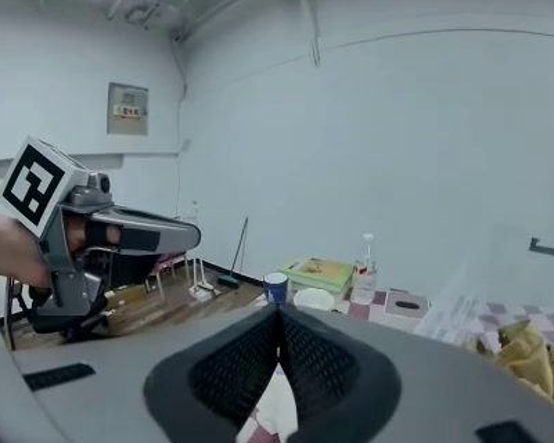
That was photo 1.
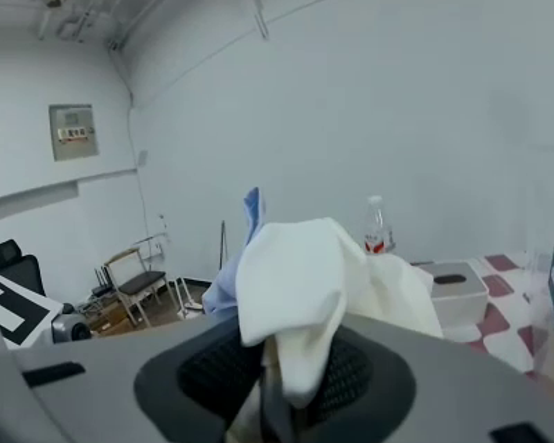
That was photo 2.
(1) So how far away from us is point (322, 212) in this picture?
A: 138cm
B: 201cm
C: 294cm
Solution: A
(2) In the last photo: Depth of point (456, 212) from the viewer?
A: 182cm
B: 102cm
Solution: B
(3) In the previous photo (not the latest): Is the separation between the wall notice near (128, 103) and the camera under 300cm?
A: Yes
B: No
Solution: A
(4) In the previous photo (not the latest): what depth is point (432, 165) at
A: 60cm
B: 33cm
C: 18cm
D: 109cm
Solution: D
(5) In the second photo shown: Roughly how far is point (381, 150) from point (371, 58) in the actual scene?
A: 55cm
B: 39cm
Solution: A
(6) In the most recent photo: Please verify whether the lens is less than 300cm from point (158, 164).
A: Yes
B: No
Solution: A
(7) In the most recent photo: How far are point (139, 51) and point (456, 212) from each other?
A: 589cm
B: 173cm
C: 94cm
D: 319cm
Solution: D
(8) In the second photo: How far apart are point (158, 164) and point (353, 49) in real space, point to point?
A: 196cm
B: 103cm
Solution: A
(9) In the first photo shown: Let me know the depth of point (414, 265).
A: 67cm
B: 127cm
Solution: B
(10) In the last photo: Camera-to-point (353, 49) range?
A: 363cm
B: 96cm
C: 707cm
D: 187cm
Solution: B
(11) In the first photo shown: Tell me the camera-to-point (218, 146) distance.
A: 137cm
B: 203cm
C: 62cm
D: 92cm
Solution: B
